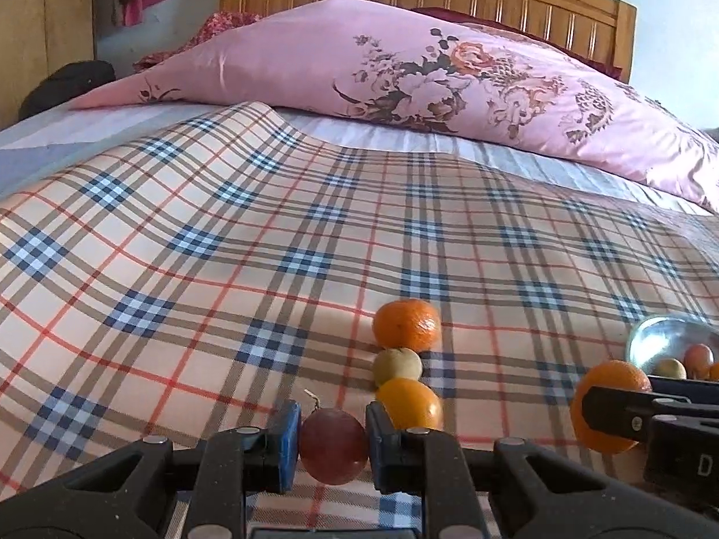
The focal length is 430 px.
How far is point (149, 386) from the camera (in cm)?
23.6
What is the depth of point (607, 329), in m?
0.307
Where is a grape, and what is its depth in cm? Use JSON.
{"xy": [334, 446], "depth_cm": 12.5}
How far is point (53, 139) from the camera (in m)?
0.645
